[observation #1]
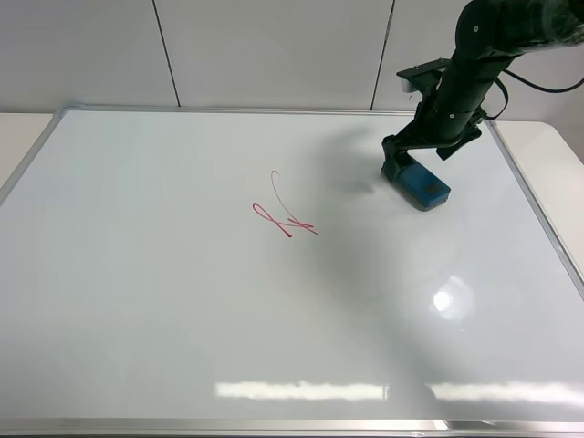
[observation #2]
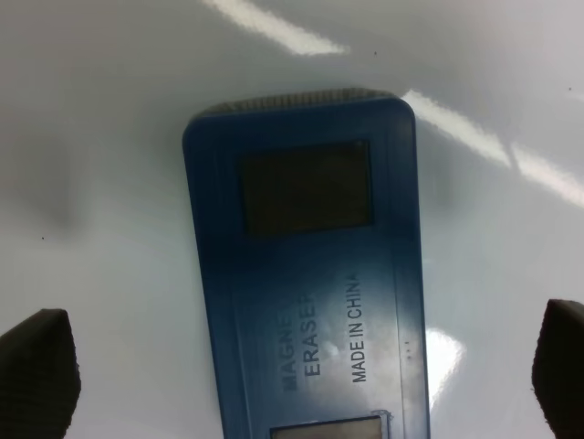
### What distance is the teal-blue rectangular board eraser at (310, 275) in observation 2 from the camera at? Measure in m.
Around 0.13 m.

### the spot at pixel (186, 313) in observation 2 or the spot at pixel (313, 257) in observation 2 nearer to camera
The spot at pixel (313, 257) in observation 2.

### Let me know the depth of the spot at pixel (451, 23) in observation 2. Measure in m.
Around 0.14 m.

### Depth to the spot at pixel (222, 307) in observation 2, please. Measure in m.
Around 0.13 m.

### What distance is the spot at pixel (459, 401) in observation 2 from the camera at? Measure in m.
Around 0.17 m.

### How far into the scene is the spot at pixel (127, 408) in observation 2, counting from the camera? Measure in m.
Around 0.16 m.

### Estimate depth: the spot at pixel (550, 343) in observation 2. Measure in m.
Around 0.11 m.

